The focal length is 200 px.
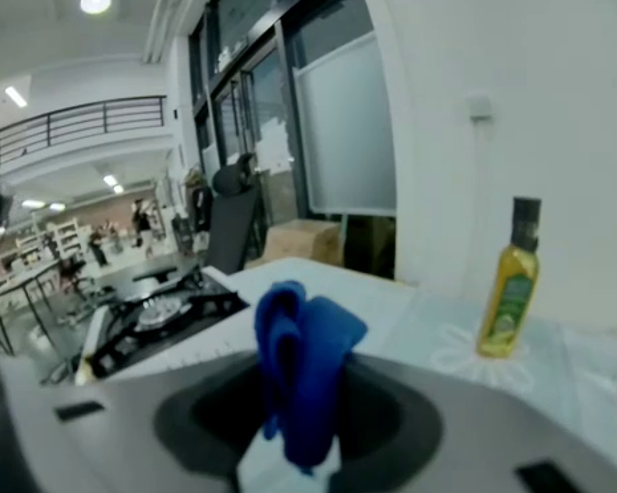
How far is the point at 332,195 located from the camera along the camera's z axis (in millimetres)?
1607

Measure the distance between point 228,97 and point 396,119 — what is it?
7.937 ft

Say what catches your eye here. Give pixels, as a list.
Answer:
- yellow oil bottle [508,277]

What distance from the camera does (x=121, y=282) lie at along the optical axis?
2501 millimetres

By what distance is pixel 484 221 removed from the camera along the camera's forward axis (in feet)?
2.112

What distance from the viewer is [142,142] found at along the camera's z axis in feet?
10.406

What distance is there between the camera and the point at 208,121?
2883 millimetres

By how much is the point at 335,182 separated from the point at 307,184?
27.1 cm

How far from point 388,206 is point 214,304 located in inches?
50.38

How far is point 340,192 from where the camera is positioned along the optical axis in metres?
1.545

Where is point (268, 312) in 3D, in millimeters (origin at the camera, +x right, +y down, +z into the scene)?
(-20, 34, 99)

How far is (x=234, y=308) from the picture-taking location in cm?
24.7

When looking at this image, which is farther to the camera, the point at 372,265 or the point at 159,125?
the point at 159,125

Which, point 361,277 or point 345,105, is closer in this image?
point 361,277

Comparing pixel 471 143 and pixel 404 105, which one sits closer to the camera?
pixel 471 143

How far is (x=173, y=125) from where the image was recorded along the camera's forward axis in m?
3.256

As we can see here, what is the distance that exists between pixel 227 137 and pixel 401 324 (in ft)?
9.748

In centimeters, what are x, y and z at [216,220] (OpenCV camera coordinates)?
(-46.5, -13.4, 96.0)
